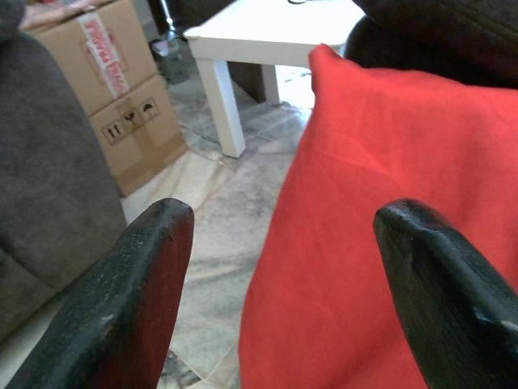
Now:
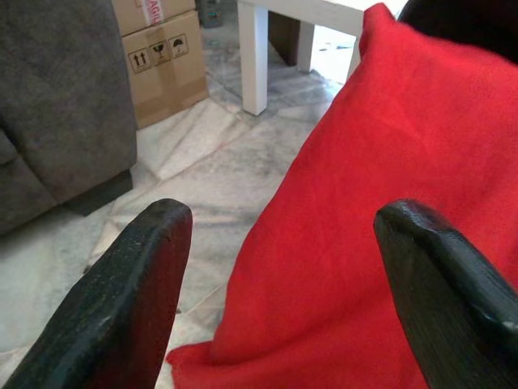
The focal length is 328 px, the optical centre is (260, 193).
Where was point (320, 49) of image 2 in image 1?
[285, 81]
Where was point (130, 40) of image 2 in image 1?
[100, 117]
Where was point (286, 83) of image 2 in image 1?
[260, 119]
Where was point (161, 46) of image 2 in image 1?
[132, 114]
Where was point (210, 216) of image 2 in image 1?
[212, 269]
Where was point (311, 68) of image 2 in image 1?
[281, 100]
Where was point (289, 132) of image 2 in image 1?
[273, 167]
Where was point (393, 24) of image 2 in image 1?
[337, 64]
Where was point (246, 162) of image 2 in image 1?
[237, 206]
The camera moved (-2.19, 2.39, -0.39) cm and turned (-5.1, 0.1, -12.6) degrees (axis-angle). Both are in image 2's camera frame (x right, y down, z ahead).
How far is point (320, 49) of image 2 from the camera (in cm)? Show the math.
Same point in image 1: (285, 81)
Lens distortion: small
Without the rotation = (285, 81) rotated by (5.1, -0.1, 12.6) degrees = (313, 56)
Parallax in x = 313 - 320 = -7 px, too small to triangulate
Estimated depth ≈ 114.8 cm
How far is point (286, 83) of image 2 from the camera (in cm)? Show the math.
Same point in image 1: (260, 119)
Lens distortion: small
Without the rotation = (260, 119) rotated by (5.1, -0.1, 12.6) degrees = (279, 90)
Parallax in x = 279 - 286 = -7 px, too small to triangulate
Estimated depth ≈ 102.3 cm
